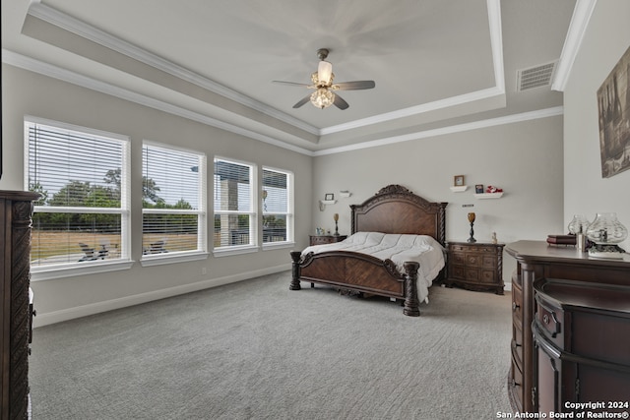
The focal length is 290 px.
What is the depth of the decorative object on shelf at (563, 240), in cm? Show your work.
Edge pixels: (546, 240), (576, 240)
Real size ≈ 21.7 cm
Size in the image = 576 − 546 = 30 px
Depth = focal length × real size ÷ size in the image = 290 × 21.7 ÷ 30 = 209.8 cm
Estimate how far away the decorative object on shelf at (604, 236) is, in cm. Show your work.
Edge pixels: (606, 213), (606, 258)
Real size ≈ 22.9 cm
Size in the image = 258 − 213 = 45 px
Depth = focal length × real size ÷ size in the image = 290 × 22.9 ÷ 45 = 147.6 cm
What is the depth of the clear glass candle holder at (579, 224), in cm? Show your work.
Edge pixels: (567, 224), (589, 224)
Real size ≈ 15.0 cm
Size in the image = 589 − 567 = 22 px
Depth = focal length × real size ÷ size in the image = 290 × 15.0 ÷ 22 = 197.7 cm
